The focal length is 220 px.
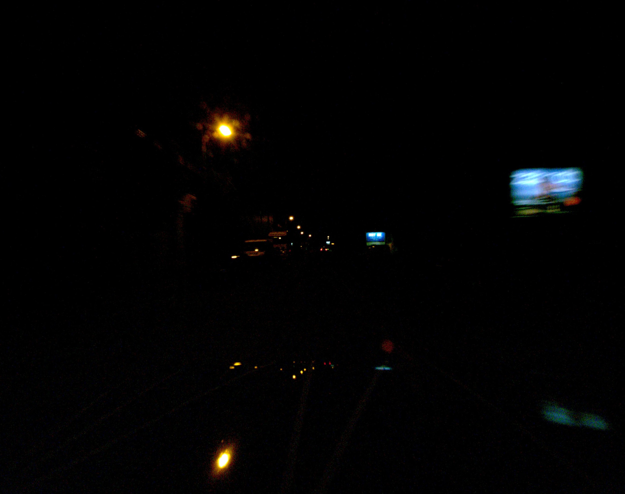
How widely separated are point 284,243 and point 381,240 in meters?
24.4

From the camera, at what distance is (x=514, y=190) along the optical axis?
37.5 ft

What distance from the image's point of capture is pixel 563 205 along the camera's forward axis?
11.5m

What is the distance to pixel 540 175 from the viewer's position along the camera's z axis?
37.4 feet

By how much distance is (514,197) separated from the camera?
1140cm

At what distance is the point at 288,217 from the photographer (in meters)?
57.7

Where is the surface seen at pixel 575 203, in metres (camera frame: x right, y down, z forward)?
(13.68, -2.38, 11.46)

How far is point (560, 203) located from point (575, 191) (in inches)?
40.5

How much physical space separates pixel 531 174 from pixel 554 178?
1.16 m

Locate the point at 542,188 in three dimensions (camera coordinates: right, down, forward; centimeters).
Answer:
(1192, -319, 1142)

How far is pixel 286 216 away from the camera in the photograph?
189 feet

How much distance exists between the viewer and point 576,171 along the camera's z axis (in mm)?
11385

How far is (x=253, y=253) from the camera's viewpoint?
50.9 feet

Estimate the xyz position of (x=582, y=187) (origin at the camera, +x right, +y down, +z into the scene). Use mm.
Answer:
(13915, -3202, 11355)

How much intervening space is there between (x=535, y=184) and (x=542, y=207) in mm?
1249

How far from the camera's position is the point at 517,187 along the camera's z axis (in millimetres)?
11391
